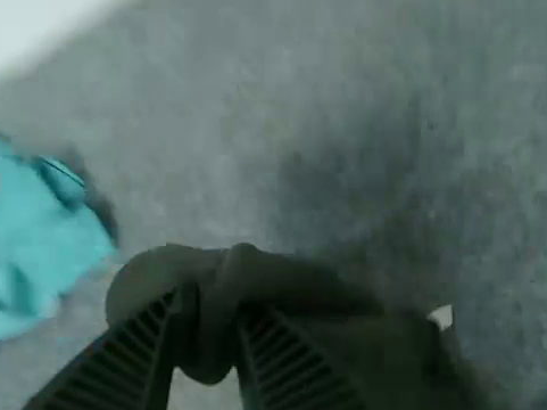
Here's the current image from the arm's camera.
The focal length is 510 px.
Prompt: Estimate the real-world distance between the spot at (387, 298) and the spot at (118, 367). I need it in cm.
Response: Approx. 22.4 cm.

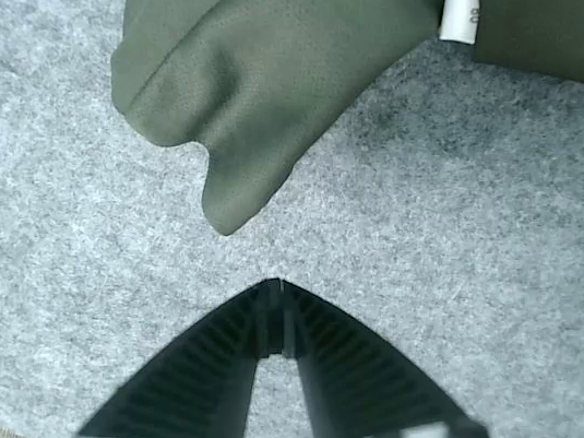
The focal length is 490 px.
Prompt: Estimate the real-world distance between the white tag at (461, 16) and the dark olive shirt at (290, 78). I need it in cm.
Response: Approx. 5.0 cm.

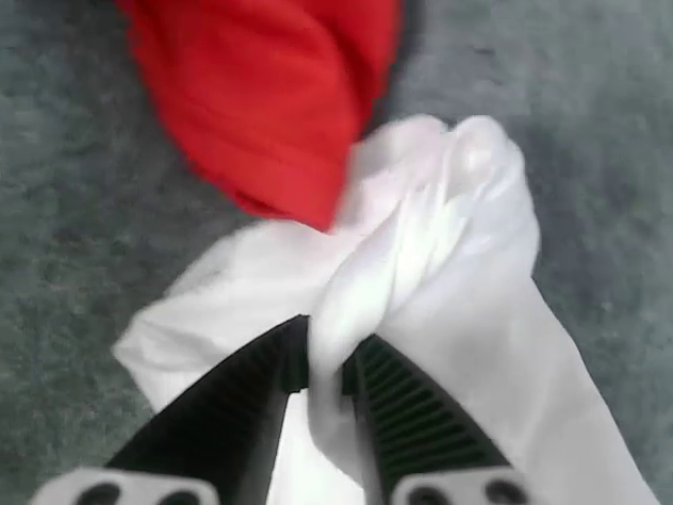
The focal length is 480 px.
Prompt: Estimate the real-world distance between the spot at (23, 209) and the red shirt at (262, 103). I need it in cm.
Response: Approx. 8.6 cm.

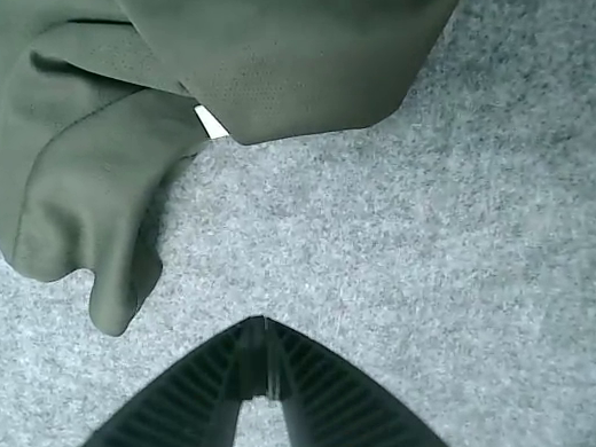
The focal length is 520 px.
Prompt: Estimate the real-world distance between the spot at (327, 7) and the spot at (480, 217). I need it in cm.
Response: Approx. 10.0 cm.

